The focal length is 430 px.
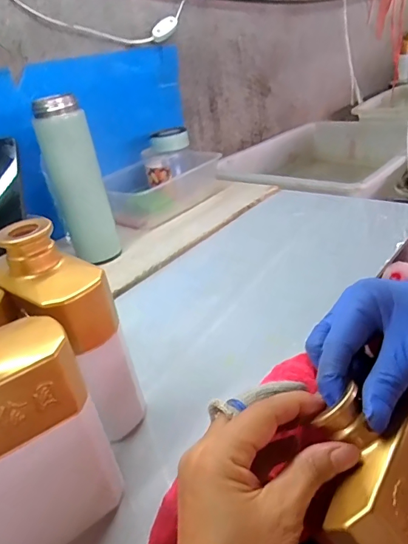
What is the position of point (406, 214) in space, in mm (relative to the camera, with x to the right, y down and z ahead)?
(294, -84, 623)

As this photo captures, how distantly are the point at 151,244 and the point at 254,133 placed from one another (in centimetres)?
55.9

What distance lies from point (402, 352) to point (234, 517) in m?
0.13

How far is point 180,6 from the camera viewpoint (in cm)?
77.4

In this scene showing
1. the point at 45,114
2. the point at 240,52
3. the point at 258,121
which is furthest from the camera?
the point at 258,121

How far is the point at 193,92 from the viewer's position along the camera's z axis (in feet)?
2.83

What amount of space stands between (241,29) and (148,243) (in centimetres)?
62.0

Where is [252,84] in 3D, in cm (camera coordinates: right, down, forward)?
(11.4, -43.9, 100.2)

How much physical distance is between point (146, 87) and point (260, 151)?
366mm

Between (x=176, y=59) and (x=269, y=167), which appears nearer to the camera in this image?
(x=176, y=59)

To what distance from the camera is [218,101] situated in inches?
36.40

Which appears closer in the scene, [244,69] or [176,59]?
[176,59]

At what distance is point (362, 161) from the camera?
1112mm

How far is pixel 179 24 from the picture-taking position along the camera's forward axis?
0.78 meters

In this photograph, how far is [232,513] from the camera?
0.627 ft

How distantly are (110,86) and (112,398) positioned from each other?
1.918 ft

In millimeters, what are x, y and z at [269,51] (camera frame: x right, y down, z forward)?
(161, -541, 1054)

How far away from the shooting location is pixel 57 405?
0.23m

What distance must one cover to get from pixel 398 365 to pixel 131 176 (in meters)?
0.57

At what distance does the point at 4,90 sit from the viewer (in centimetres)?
57.3

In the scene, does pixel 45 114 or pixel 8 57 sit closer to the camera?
pixel 45 114

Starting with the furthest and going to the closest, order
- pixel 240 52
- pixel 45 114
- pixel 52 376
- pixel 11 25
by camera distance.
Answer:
1. pixel 240 52
2. pixel 11 25
3. pixel 45 114
4. pixel 52 376

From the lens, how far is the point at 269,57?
3.467 ft
